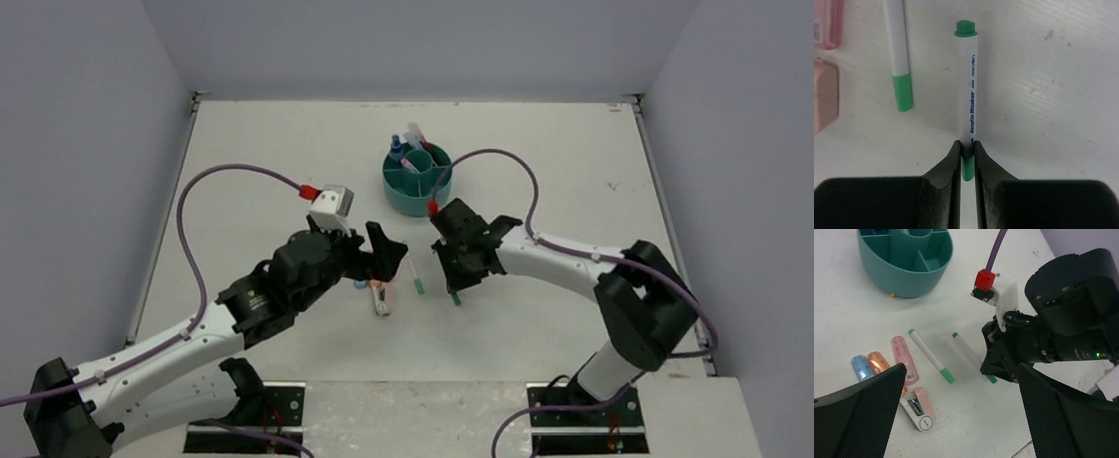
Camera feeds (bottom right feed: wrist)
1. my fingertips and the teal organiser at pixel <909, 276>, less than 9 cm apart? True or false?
false
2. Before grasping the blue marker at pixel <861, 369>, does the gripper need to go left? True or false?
true
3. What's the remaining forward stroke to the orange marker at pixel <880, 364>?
around 9.2 cm
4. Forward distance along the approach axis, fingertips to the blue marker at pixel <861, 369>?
around 7.8 cm
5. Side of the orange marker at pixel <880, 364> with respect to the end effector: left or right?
left
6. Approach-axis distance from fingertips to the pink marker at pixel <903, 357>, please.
around 11.1 cm
